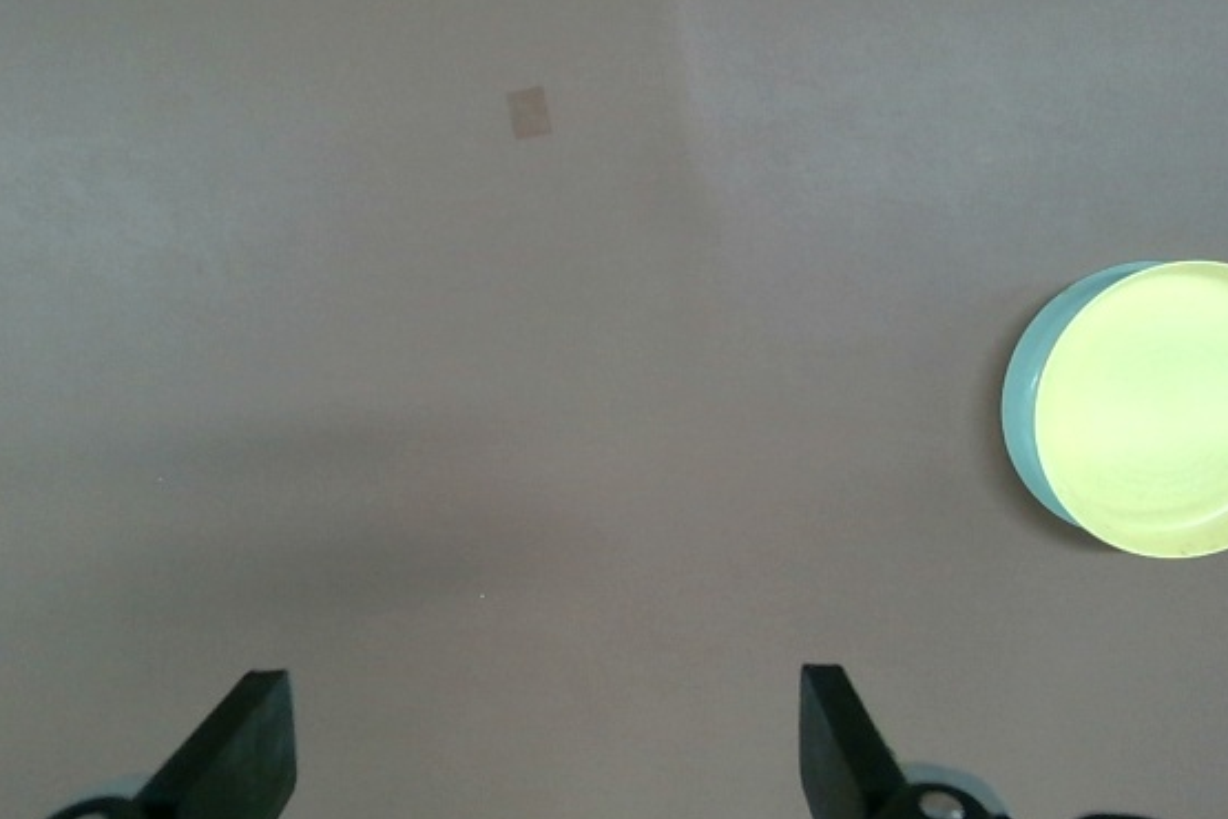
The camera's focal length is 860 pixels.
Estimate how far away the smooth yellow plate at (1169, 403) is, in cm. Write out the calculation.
Actual size: about 18.6 cm
Edges: (1170, 264), (1170, 556)
Size in the image = 556 - 264 = 292 px
Distance = focal length * actual size / size in the image = 860 * 18.6 / 292 = 54.8 cm
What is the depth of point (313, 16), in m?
0.534
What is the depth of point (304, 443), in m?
0.565
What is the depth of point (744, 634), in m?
0.576
